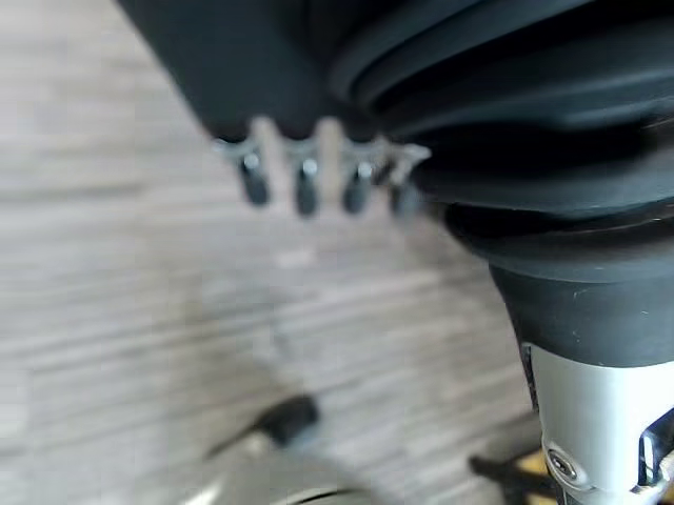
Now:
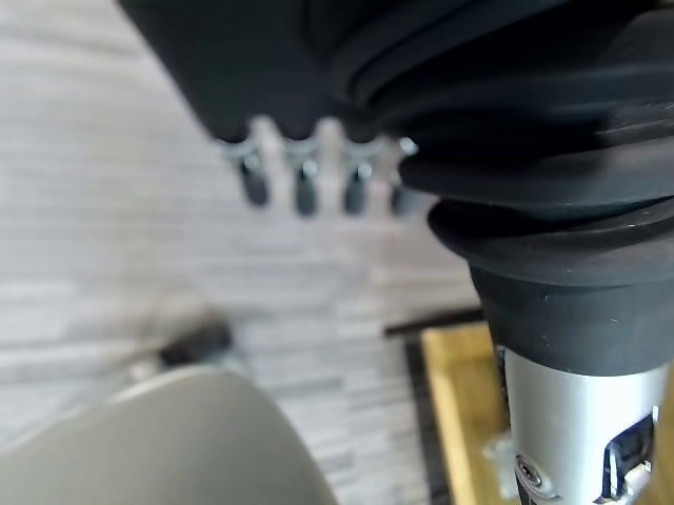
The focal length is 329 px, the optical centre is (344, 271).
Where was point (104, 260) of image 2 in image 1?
[150, 460]
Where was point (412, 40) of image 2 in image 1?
on the gripper
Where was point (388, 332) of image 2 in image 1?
[473, 463]
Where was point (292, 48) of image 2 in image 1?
on the gripper
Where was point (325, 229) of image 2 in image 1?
[382, 349]
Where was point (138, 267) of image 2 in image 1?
[188, 459]
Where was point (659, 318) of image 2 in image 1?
out of view
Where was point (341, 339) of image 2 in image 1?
[423, 486]
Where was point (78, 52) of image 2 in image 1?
[82, 207]
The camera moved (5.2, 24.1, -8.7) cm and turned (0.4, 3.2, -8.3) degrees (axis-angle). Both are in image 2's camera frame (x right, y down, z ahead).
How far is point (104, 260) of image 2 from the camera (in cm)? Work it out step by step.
Same point in image 1: (150, 460)
Lens distortion: small
With the camera's turn undone = (150, 460) rotated by (-0.4, -3.2, 8.3) degrees = (97, 438)
Parallax in y = 438 − 260 = 178 px
Pixels from centre = 438 − 271 = 167 px
Depth = (focal length × move down − pixels from centre × move ahead) / parallax = (329 × 24.1 − 167 × (-8.7)) / 178 = (7928.9 − (-1452.9)) / 178 = 9381.8 / 178 = 52.7 cm
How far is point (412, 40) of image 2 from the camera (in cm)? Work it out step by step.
Same point in image 1: it moves with the camera, so can't triangulate
Depth by eye ≈ 6.4 cm
